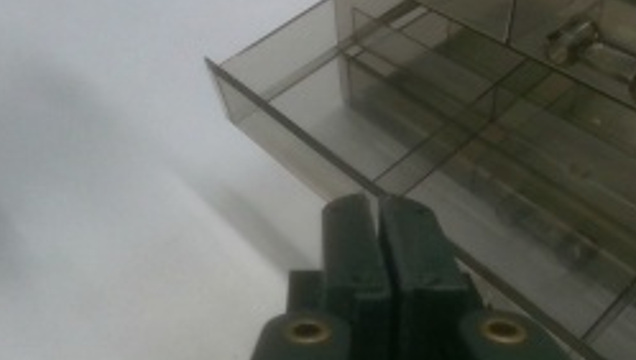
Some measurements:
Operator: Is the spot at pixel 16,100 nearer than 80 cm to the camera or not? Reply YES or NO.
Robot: YES
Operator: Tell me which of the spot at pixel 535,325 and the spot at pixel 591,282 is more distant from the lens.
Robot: the spot at pixel 591,282
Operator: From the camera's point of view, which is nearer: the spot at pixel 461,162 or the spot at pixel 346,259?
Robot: the spot at pixel 346,259
